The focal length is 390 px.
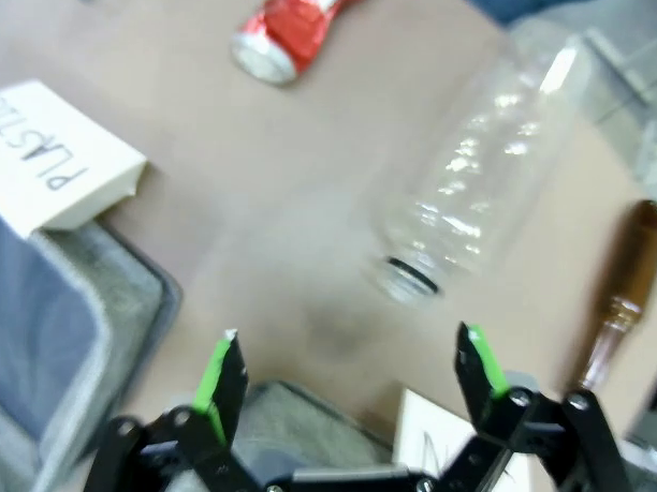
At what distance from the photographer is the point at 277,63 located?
23.2 centimetres

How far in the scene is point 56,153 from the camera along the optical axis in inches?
7.24

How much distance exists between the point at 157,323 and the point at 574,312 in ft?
1.10

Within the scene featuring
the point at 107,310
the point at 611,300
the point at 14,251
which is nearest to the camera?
the point at 107,310

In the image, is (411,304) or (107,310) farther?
(411,304)

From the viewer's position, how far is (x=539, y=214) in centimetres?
29.3

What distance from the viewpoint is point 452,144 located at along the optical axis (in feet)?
0.93

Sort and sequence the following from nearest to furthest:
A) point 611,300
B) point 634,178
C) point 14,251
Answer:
1. point 14,251
2. point 611,300
3. point 634,178

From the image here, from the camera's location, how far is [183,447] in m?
0.09

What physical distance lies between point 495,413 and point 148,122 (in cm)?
27.6

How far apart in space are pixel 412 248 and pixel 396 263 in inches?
0.67

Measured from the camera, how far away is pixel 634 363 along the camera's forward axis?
1.008 ft

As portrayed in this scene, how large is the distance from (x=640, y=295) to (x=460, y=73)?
0.25 m

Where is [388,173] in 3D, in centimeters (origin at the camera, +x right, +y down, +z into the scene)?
(4.3, -5.3, 27.7)

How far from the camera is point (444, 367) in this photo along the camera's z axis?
0.915 ft

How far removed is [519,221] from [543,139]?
79mm

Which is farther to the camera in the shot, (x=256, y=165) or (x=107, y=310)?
(x=256, y=165)

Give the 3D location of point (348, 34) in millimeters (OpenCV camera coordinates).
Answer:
(15, -165, 276)

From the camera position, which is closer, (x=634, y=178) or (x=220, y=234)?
(x=220, y=234)

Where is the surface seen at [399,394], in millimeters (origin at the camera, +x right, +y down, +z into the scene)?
(53, 111, 274)

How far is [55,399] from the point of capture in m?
0.23

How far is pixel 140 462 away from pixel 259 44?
0.749ft

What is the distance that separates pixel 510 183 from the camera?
0.950 feet
